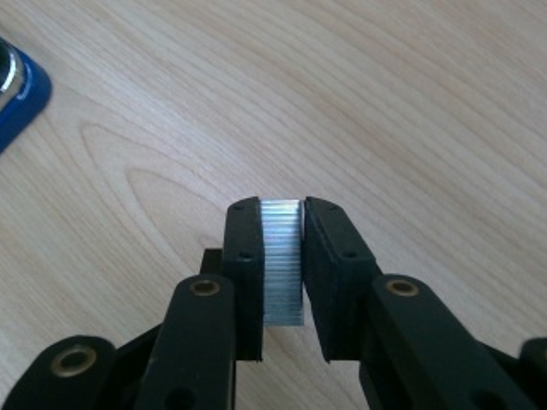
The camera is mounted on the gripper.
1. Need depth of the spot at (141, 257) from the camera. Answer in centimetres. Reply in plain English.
Roughly 13.4 centimetres.
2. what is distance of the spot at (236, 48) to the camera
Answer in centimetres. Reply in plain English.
Looks like 16.0 centimetres.
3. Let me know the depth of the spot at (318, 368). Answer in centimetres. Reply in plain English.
Close to 12.9 centimetres.
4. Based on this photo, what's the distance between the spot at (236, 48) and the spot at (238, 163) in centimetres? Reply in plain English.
Estimated: 5.3 centimetres.
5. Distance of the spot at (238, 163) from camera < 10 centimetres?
nope
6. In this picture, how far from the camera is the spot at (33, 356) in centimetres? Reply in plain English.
Close to 12.2 centimetres.
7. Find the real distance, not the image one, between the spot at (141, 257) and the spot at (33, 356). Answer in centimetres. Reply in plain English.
That's roughly 4.9 centimetres.
